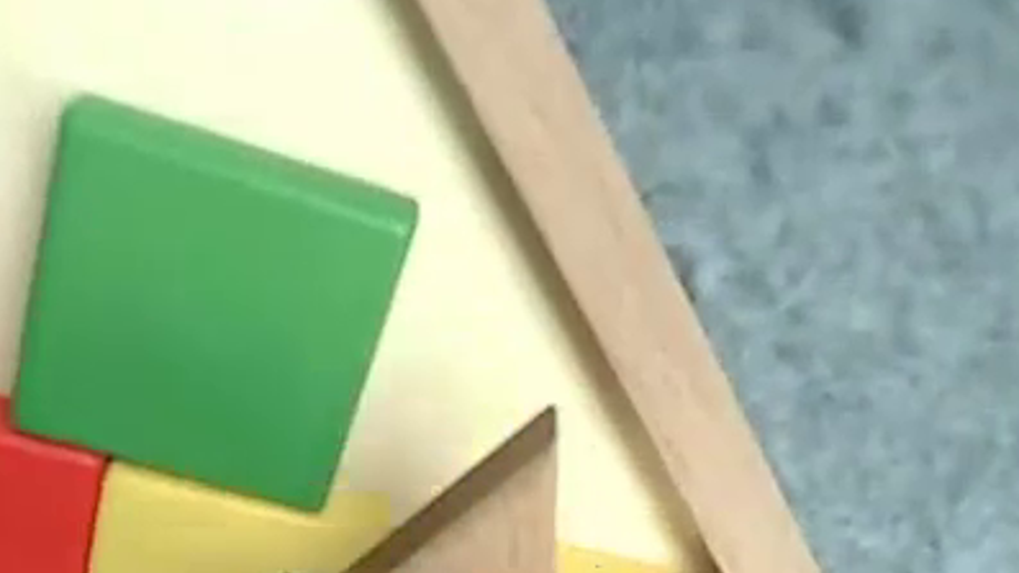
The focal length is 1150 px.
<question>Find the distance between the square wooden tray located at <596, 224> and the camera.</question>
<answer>113 millimeters from the camera.</answer>
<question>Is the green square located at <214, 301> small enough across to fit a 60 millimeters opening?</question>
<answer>Yes.</answer>
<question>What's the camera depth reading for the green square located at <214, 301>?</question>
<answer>The depth is 117 millimeters.</answer>
